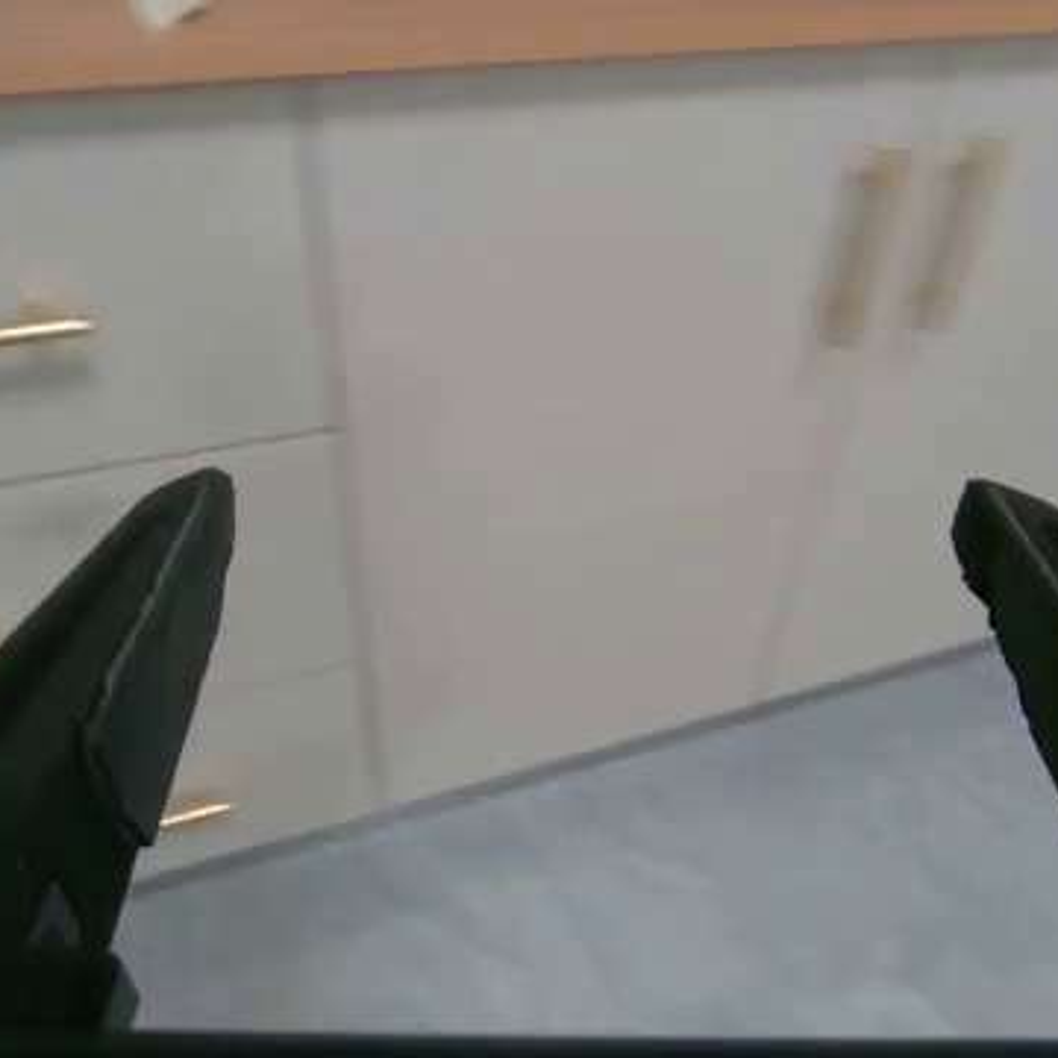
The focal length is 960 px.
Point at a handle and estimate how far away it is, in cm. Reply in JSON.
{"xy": [983, 160], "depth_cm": 61.1}
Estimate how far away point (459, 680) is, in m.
0.803
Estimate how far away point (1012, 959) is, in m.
0.940
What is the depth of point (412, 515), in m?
0.657
